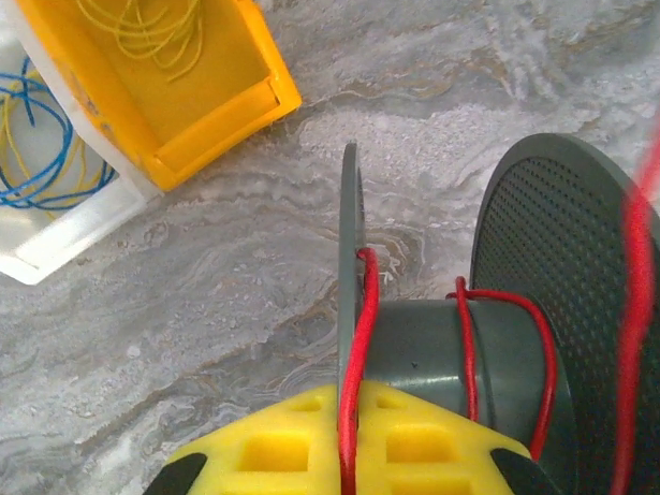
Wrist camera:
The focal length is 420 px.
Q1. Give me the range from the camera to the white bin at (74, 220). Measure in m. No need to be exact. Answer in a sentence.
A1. The depth of the white bin at (74, 220) is 0.29 m.

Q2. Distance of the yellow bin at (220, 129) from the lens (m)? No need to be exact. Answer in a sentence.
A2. From where the picture was taken, the yellow bin at (220, 129) is about 0.29 m away.

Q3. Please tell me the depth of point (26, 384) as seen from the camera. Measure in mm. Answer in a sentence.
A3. Looking through the camera, point (26, 384) is about 338 mm away.

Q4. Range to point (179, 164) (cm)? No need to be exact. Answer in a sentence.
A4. The depth of point (179, 164) is 30 cm.

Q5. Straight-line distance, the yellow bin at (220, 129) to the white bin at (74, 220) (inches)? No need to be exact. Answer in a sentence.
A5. Measured point to point, the yellow bin at (220, 129) and the white bin at (74, 220) are 5 in apart.

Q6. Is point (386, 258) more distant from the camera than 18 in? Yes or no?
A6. no

